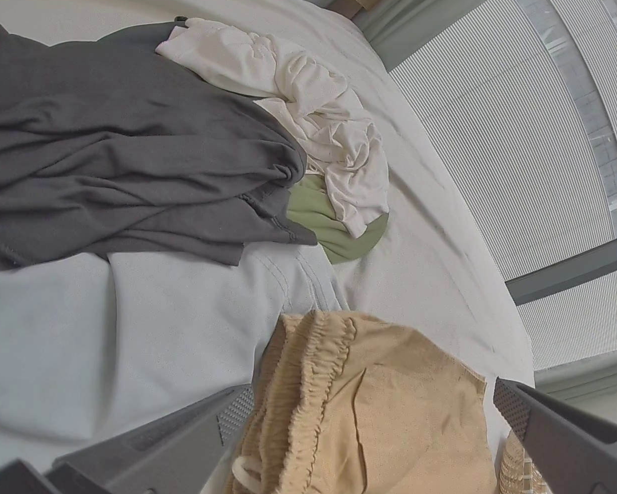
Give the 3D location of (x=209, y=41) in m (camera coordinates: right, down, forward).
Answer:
(-0.096, -0.179, 0.192)

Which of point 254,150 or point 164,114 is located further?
point 254,150

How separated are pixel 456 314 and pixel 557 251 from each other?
1150mm

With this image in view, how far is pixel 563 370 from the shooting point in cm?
101.9

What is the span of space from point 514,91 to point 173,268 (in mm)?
1300

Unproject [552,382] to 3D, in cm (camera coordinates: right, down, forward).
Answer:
(153.5, 89.5, 105.1)

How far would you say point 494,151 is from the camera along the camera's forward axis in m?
0.926

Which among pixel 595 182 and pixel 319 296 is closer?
pixel 319 296

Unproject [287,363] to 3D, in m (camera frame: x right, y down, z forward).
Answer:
(-0.014, 0.070, 0.148)

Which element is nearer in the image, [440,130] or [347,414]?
[347,414]

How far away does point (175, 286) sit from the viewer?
0.437 ft

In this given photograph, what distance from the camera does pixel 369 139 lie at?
0.325 metres

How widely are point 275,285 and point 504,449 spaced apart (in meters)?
0.631

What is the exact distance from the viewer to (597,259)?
78.6 centimetres

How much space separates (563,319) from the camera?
0.974 meters

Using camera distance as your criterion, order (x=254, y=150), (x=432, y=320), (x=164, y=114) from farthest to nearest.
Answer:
(x=432, y=320) > (x=254, y=150) > (x=164, y=114)

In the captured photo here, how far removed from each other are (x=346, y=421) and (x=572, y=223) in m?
1.471

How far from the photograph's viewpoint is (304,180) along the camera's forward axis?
0.269 m

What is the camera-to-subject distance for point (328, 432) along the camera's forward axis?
151 millimetres

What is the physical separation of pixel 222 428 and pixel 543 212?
57.47 inches

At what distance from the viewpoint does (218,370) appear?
13.2cm

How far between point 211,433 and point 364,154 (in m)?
0.308

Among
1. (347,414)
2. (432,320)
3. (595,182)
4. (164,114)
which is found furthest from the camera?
(595,182)
